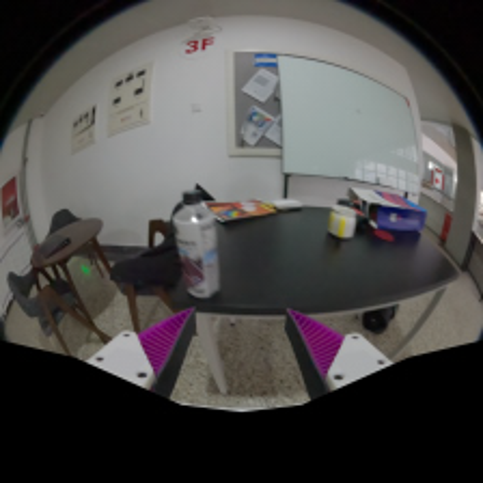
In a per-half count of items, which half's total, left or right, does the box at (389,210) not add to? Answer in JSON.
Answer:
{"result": "left"}
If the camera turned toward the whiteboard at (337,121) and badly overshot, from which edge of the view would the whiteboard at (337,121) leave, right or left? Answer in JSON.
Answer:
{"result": "left"}
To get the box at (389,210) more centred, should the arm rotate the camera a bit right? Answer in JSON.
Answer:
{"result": "yes"}
